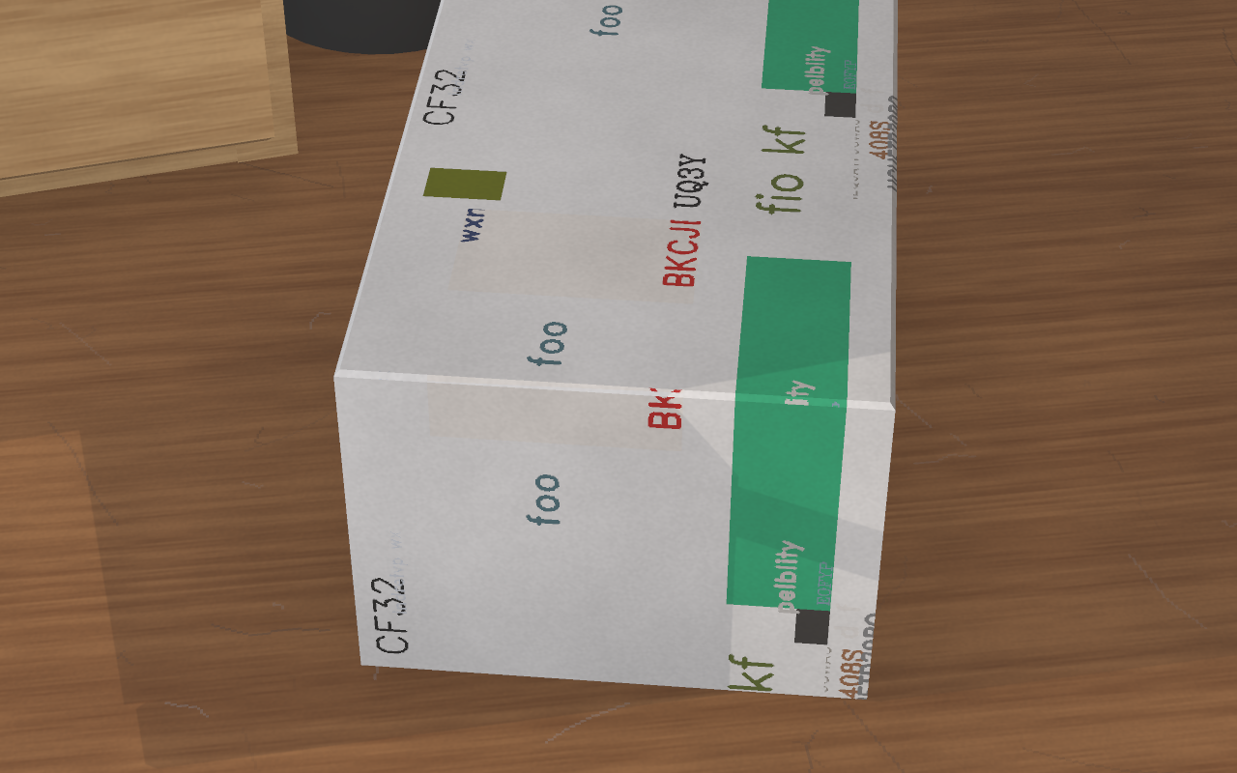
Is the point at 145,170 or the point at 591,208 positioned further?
the point at 145,170

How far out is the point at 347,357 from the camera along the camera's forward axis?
1.170 feet

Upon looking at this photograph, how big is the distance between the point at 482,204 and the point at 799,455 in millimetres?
69

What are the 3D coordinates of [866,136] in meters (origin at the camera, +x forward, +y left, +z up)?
(0.402, -0.041, 0.041)

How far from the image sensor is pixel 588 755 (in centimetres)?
38.0

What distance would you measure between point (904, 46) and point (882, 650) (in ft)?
0.613

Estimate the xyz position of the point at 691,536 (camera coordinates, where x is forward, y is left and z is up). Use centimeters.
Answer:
(36.9, -1.1, -2.3)

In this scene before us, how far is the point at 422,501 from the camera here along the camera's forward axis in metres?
0.369

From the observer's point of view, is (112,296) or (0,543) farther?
(112,296)

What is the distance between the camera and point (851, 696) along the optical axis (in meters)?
0.388

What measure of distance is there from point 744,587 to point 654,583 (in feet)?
0.046

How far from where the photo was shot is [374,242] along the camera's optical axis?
379 mm

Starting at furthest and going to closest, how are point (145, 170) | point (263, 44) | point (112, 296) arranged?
point (145, 170) → point (112, 296) → point (263, 44)

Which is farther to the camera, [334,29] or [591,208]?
[334,29]

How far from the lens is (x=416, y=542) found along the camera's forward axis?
0.375 m

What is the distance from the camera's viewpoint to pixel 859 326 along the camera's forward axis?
0.363 meters

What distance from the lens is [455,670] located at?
392 mm

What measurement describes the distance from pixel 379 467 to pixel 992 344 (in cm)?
14.3

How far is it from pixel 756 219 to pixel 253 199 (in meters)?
0.147

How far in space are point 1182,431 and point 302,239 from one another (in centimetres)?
17.5

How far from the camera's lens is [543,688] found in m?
0.391

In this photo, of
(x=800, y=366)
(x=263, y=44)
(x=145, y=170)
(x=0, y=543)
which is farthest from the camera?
(x=145, y=170)

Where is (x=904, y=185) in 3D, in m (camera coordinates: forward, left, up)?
(0.499, -0.059, 0.041)
